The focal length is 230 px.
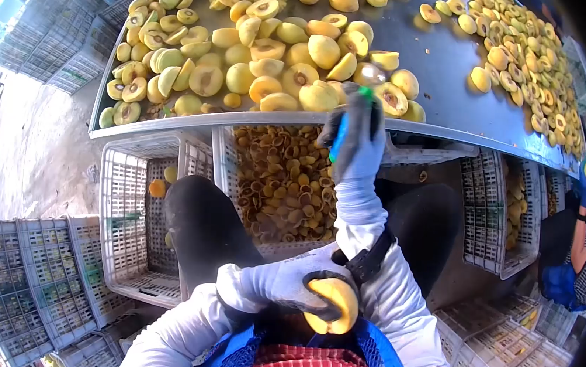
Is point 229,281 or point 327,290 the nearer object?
point 327,290

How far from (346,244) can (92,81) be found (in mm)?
1696

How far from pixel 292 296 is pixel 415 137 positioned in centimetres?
68.1

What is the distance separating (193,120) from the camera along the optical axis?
0.388 metres

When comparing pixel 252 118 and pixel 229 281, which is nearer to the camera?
pixel 229 281

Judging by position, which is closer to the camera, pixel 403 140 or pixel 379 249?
pixel 379 249

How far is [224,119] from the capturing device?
1.237 ft

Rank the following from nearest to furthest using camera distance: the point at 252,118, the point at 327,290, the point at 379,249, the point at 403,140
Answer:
the point at 327,290, the point at 379,249, the point at 252,118, the point at 403,140

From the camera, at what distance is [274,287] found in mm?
245

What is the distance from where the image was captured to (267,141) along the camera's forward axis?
67.4 cm

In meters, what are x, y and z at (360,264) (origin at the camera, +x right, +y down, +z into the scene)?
(0.082, 0.094, 0.250)

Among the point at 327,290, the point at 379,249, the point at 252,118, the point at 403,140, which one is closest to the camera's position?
the point at 327,290

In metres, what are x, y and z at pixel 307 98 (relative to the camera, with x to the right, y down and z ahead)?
(0.028, -0.146, 0.374)

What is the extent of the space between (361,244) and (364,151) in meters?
0.111

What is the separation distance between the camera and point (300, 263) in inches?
10.45

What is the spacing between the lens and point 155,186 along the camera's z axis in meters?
0.807

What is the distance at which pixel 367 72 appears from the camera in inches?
8.75

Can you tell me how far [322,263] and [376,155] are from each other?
146mm

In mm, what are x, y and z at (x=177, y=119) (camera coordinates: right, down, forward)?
(-224, -128, 391)

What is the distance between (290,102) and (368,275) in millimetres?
296

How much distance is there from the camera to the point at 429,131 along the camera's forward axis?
0.355 meters

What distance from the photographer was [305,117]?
1.210 ft

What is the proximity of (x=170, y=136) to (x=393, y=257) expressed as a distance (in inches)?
24.32
